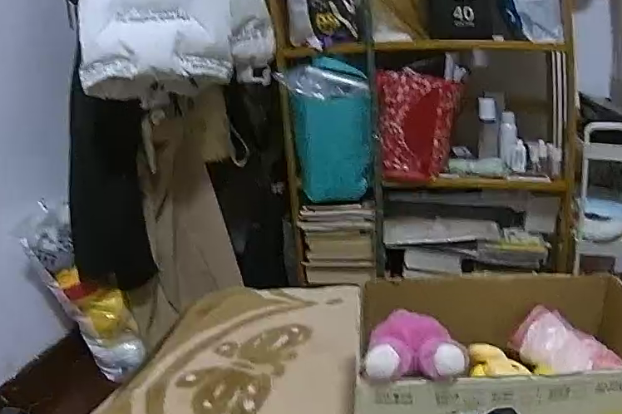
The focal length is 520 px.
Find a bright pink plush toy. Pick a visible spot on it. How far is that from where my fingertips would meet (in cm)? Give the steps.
Where the fingertips would meet: at (257, 398), depth: about 13.1 cm
Bright pink plush toy: at (407, 339), depth: about 31.7 cm
Forward = object depth - fingertip depth = 31.7 - 13.1 = 18.6 cm
Right of the fingertips: about 9.5 cm
Down from the fingertips: about 1.3 cm
Straight-line distance = sqrt(forward^2 + right^2 + down^2) = sqrt(18.6^2 + 9.5^2 + 1.3^2) = 20.9 cm
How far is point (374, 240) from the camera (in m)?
1.163
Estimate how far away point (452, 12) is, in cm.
99.1
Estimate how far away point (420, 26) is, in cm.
107.1
